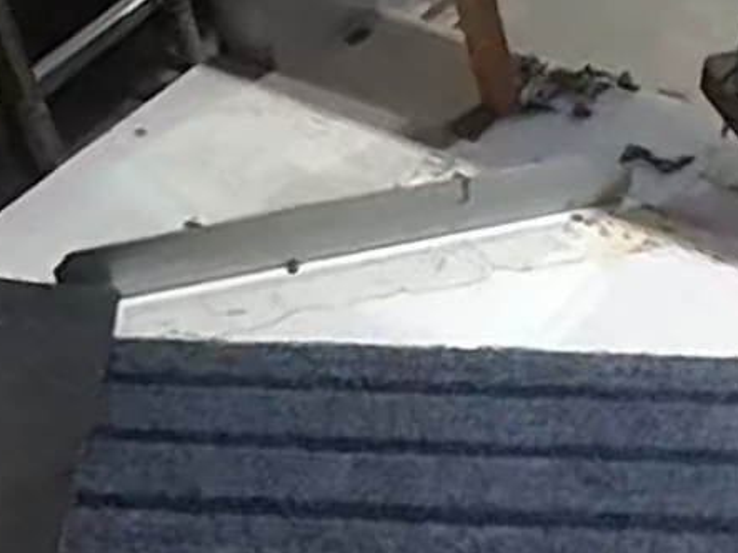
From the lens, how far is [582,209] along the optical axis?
2.036ft

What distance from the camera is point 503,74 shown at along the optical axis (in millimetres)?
714

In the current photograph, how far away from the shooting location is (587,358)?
0.54 m

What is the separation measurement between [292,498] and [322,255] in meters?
0.16

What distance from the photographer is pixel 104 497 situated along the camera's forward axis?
1.638ft

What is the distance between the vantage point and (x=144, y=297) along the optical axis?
58.8 cm

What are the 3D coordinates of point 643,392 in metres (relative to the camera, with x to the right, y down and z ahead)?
(0.133, 0.056, 0.523)

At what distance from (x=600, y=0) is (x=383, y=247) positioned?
119.5 cm

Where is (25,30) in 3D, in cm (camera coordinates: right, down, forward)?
(-34.6, -25.0, 115.4)

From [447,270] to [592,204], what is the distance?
0.10 metres

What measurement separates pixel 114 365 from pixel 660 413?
26.5 cm

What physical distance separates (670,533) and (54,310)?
1.038ft

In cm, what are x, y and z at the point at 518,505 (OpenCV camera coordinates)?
(6.7, 10.1, 48.3)

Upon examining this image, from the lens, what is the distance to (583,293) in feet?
1.88

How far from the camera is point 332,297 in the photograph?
0.59 m

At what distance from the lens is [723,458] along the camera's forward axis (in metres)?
0.49

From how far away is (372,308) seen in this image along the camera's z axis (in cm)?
58.7

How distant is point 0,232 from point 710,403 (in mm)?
409
